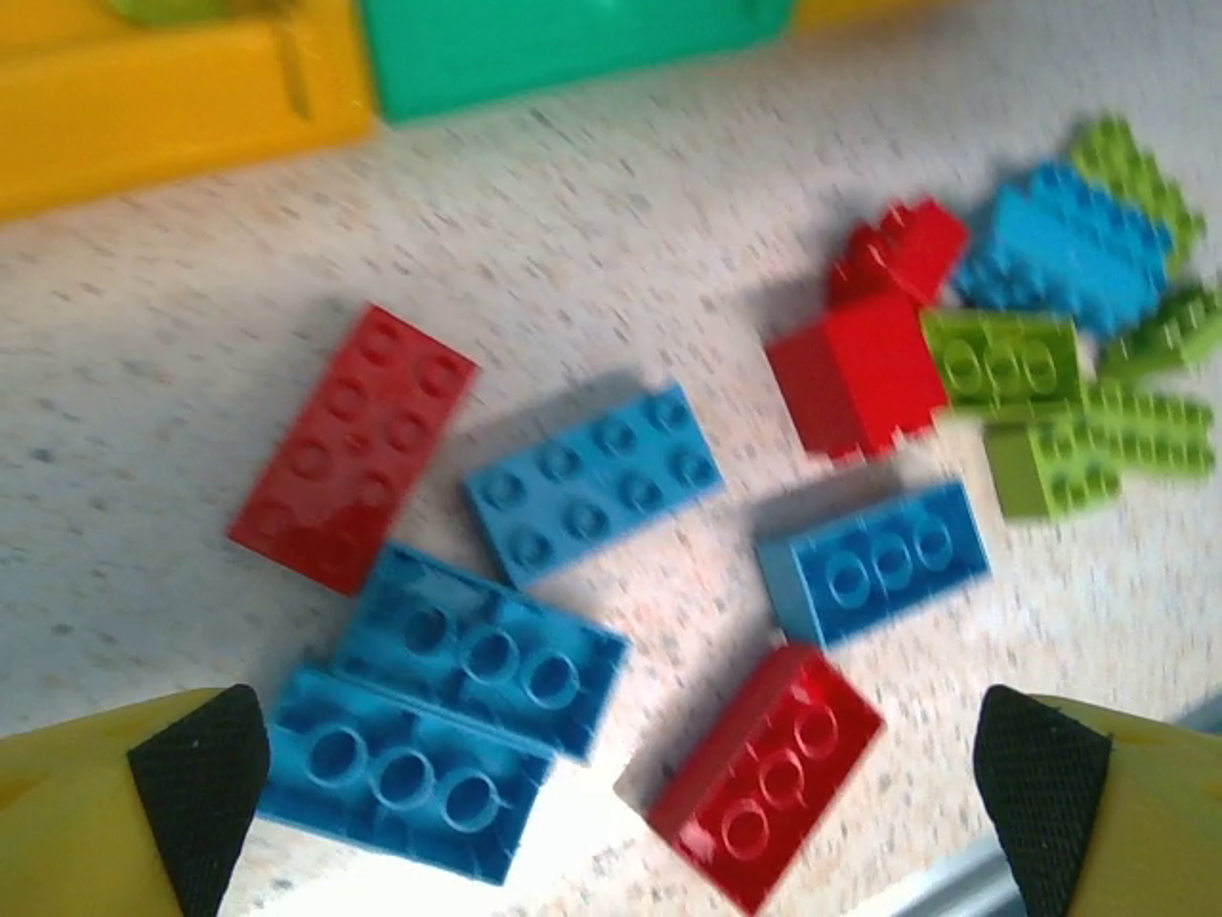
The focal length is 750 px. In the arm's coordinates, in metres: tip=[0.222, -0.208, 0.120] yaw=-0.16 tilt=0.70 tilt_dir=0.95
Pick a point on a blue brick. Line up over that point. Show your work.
Blue brick: at (592, 478)
Where the gripper would land: (490, 652)
Gap right in the image ~ 0.026 m
Gap up in the image ~ 0.043 m
Image right, in the arm's axes = (cos(yaw), sin(yaw)) = (cos(-0.16), sin(-0.16)) = (0.987, -0.159)
Image up, in the arm's axes = (-sin(yaw), cos(yaw)) = (0.159, 0.987)
Move = gap right * image right + gap up * image up = 0.026 * (0.987, -0.159) + 0.043 * (0.159, 0.987) = (0.032, 0.038) m
New position = tip + move = (0.222, -0.208) + (0.032, 0.038) = (0.254, -0.170) m
Distance to move = sqrt(0.032**2 + 0.038**2) = 0.050 m
Already lined up (within 0.02 m)? 0.050 >= 0.02, so no
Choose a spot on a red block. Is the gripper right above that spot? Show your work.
Red block: at (860, 373)
Where the gripper would land: (490, 652)
Gap right in the image ~ 0.099 m
Gap up in the image ~ 0.074 m
Image right, in the arm's axes = (cos(yaw), sin(yaw)) = (cos(-0.16), sin(-0.16)) = (0.987, -0.159)
Image up, in the arm's axes = (-sin(yaw), cos(yaw)) = (0.159, 0.987)
Move = gap right * image right + gap up * image up = 0.099 * (0.987, -0.159) + 0.074 * (0.159, 0.987) = (0.109, 0.057) m
New position = tip + move = (0.222, -0.208) + (0.109, 0.057) = (0.331, -0.151) m
Distance to move = sqrt(0.109**2 + 0.057**2) = 0.123 m
Lined up (within 0.02 m)? 0.123 >= 0.02, so no
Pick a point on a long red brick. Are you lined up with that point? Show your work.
Long red brick: at (354, 449)
Where the gripper would land: (490, 652)
Gap right in the image ~ -0.033 m
Gap up in the image ~ 0.046 m
Image right, in the arm's axes = (cos(yaw), sin(yaw)) = (cos(-0.16), sin(-0.16)) = (0.987, -0.159)
Image up, in the arm's axes = (-sin(yaw), cos(yaw)) = (0.159, 0.987)
Move = gap right * image right + gap up * image up = -0.033 * (0.987, -0.159) + 0.046 * (0.159, 0.987) = (-0.025, 0.051) m
New position = tip + move = (0.222, -0.208) + (-0.025, 0.051) = (0.197, -0.157) m
Distance to move = sqrt((-0.025)**2 + 0.051**2) = 0.057 m
Lined up (within 0.02 m)? 0.057 >= 0.02, so no
